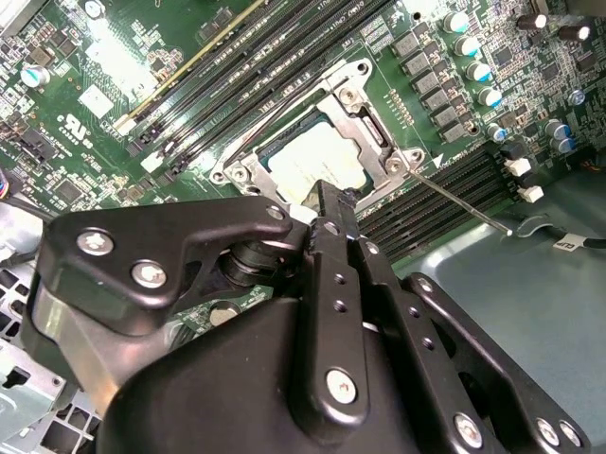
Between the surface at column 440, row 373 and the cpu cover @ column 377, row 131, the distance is 14 cm.
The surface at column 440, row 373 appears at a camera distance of 8 cm.
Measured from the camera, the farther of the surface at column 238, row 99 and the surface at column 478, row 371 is the surface at column 238, row 99.
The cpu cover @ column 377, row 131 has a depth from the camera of 19 cm.
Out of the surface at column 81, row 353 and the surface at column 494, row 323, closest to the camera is the surface at column 81, row 353.
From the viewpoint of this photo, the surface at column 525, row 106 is 19 cm away.
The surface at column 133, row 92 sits 18 cm from the camera.
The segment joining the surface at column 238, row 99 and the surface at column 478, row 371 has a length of 15 cm.
